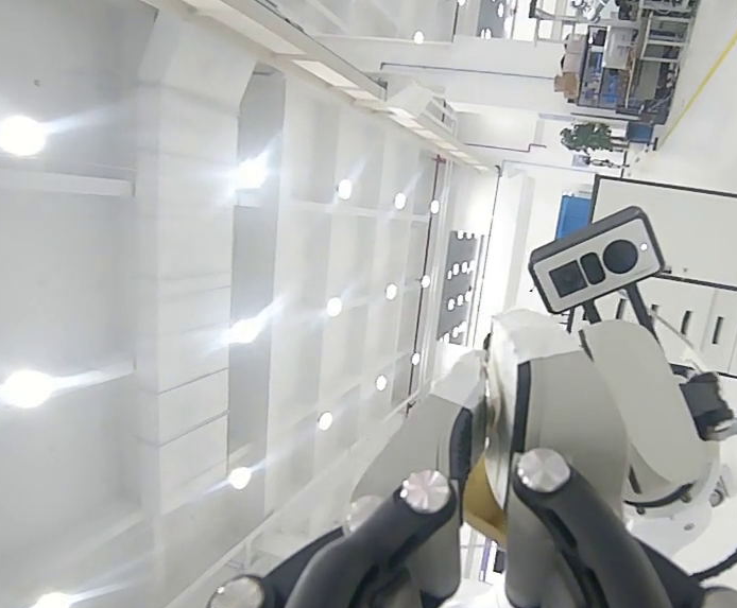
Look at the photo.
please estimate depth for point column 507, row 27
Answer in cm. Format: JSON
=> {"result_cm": 592.0}
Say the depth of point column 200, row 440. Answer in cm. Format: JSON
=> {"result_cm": 431.3}
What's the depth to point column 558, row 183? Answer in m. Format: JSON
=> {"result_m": 5.732}
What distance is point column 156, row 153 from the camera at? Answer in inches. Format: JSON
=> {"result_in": 148.4}
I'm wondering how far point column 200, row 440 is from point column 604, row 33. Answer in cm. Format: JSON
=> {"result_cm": 531.0}
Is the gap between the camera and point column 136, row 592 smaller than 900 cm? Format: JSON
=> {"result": true}
